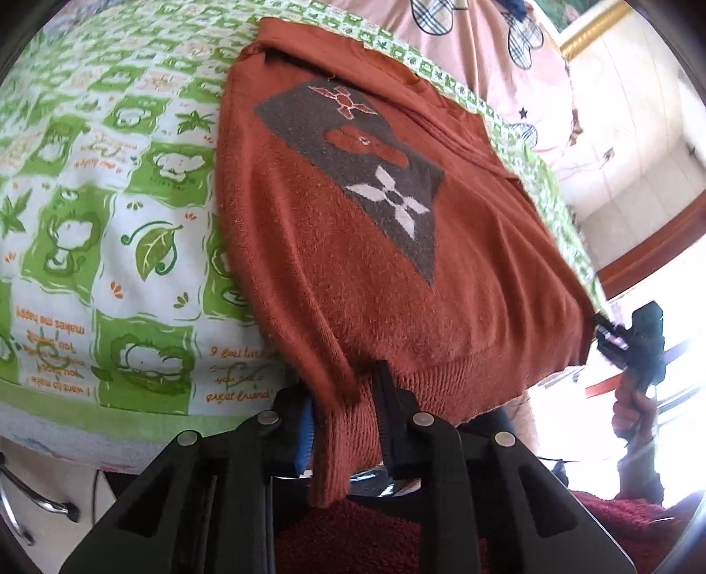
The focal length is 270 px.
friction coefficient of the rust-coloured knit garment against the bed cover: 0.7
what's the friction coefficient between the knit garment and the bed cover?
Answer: the friction coefficient is 0.7.
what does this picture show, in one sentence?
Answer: a black gripper holds the ribbed edge of a rust-coloured knit garment lying on a green and white bed cover, while a second hand-held gripper is at its other corner.
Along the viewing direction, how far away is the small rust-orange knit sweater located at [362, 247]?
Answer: 0.130 m
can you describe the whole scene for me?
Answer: a rust-coloured knit garment with a dark patterned panel is spread over the edge of a bed with a green and white printed cover. a black gripper in the foreground is holding the garment's ribbed edge, and another black gripper held by a hand is at the far corner on the right. there's a pink patterned fabric at the back and a pale tiled floor around the bed.
